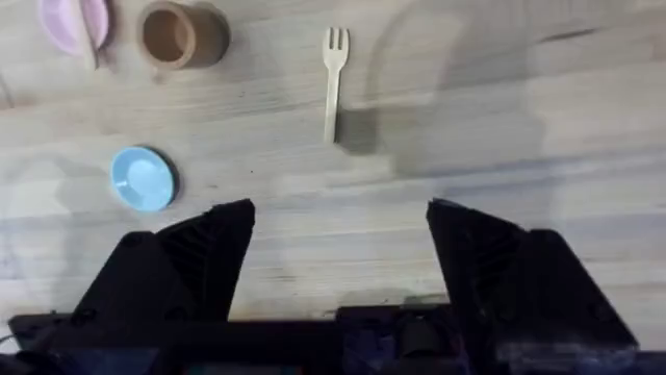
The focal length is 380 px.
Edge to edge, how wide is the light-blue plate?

about 8.2 centimeters

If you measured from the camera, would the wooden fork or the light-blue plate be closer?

the wooden fork

